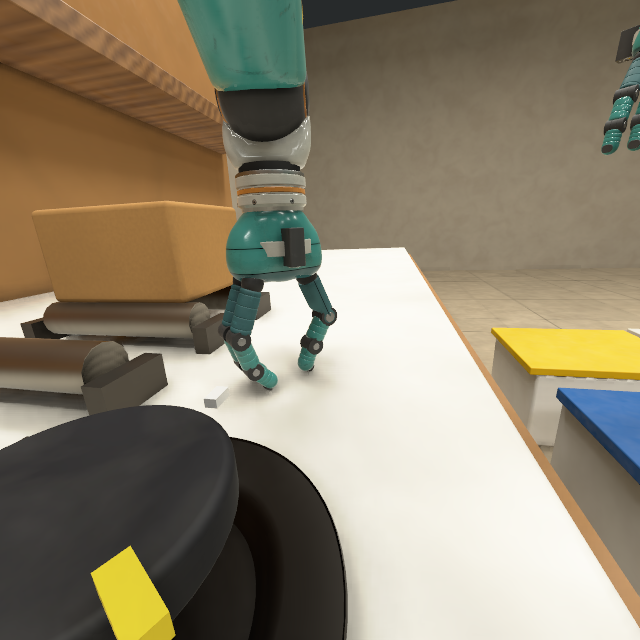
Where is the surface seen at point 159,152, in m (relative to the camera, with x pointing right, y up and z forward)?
(-0.697, 0.727, 1.347)

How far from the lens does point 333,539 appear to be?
132 millimetres

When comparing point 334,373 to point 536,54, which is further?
point 536,54

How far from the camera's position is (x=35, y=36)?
70.1 centimetres

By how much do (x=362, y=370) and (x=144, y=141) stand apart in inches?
56.45

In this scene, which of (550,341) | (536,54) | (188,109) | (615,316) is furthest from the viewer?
(536,54)

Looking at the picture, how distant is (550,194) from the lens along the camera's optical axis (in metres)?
5.811

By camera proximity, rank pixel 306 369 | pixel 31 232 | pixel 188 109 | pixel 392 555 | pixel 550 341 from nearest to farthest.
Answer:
pixel 392 555 < pixel 306 369 < pixel 31 232 < pixel 188 109 < pixel 550 341

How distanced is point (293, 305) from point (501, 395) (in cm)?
39.6

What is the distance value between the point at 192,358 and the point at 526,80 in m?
7.559

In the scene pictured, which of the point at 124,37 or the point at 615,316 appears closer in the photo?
the point at 124,37

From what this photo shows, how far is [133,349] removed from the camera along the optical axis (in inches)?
16.77

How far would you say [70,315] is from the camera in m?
0.442

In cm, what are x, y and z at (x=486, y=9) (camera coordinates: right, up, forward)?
(281.6, 525.1, 524.6)

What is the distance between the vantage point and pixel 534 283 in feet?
16.066

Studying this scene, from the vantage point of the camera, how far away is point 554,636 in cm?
11.5

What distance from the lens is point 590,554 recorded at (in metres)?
0.144

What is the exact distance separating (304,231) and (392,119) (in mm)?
7011

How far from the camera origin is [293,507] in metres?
0.151

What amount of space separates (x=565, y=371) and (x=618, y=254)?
665.2 cm

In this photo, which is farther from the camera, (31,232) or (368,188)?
(368,188)

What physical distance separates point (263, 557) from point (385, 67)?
7512 millimetres

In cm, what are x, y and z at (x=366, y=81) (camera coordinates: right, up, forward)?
(88.5, 453.7, 590.1)
